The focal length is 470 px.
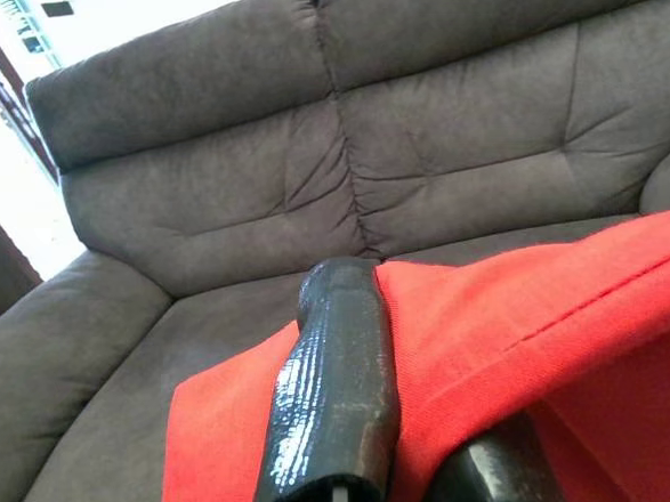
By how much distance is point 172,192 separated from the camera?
94.6 cm

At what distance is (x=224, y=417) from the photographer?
9.9 cm

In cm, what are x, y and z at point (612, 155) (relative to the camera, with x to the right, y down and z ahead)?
(45.0, -15.5, 73.6)

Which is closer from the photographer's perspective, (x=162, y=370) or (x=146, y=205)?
(x=162, y=370)

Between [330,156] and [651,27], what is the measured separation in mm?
554

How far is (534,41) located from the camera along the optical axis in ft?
2.454

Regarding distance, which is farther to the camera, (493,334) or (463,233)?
(463,233)

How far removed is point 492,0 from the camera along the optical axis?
721 mm

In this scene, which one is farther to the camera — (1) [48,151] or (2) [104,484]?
(1) [48,151]

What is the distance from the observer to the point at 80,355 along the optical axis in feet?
2.657

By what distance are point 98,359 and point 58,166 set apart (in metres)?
0.472

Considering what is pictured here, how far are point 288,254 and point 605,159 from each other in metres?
0.582

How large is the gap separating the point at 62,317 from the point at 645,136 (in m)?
1.040

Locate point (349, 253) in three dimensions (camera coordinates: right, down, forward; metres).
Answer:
(0.029, 0.005, 0.910)

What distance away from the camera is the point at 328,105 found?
87.5 centimetres

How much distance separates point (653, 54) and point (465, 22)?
0.290 meters

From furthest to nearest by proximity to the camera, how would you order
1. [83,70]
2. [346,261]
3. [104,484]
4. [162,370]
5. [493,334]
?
[83,70] → [162,370] → [104,484] → [346,261] → [493,334]

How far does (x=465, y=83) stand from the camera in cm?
78.4

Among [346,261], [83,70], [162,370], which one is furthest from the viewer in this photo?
[83,70]

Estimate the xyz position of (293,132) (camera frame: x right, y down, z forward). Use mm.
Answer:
(-78, -226, 890)

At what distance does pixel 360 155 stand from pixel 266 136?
0.613ft

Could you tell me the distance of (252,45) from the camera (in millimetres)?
832

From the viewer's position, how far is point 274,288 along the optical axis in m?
0.886
